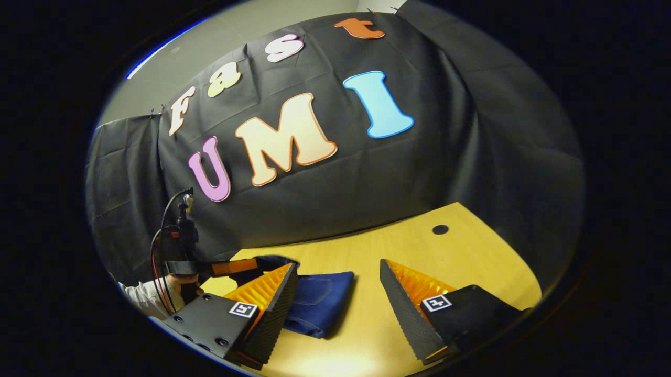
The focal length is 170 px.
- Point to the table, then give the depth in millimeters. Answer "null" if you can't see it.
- (419, 246), 430 millimetres
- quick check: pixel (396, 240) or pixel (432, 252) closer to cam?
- Comparing pixel (396, 240) with pixel (432, 252), the nearer to the camera is pixel (432, 252).
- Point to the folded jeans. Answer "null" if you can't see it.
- (317, 303)
